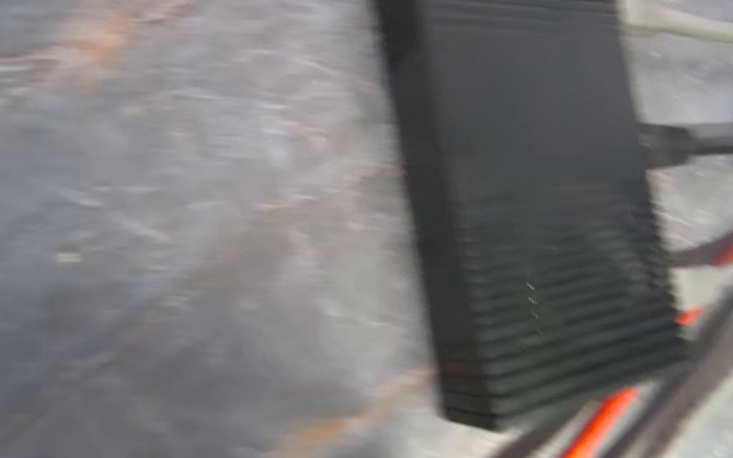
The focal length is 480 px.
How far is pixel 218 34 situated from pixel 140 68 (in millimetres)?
20

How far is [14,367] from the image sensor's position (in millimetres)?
101

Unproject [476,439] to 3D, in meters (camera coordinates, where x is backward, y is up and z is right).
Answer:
(-0.128, -0.055, 0.031)

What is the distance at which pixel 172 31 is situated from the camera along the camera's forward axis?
12.5 centimetres

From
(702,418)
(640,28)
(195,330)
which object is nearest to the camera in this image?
(195,330)

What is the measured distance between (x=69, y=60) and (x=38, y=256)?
4.1 centimetres

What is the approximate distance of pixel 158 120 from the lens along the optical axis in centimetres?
12.0

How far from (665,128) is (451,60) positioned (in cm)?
10.5

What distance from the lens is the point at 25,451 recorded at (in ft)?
0.322

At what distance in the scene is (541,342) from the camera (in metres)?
0.113

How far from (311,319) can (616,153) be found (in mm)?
93

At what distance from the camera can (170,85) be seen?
0.400ft

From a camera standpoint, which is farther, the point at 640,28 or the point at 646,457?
the point at 640,28

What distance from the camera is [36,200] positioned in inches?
4.29

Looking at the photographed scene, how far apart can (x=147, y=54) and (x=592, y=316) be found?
0.124 m

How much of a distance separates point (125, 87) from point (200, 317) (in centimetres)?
5.2

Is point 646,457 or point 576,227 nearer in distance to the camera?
point 576,227

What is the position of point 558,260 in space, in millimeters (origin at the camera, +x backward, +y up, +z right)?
(-118, -8, 49)

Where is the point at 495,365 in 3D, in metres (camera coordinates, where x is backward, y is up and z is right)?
(-0.108, -0.030, 0.031)

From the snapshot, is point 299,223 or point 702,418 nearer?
point 299,223

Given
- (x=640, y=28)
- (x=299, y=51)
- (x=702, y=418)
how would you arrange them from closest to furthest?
(x=299, y=51) < (x=702, y=418) < (x=640, y=28)

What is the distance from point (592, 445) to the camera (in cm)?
13.9

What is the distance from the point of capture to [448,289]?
11.9 centimetres
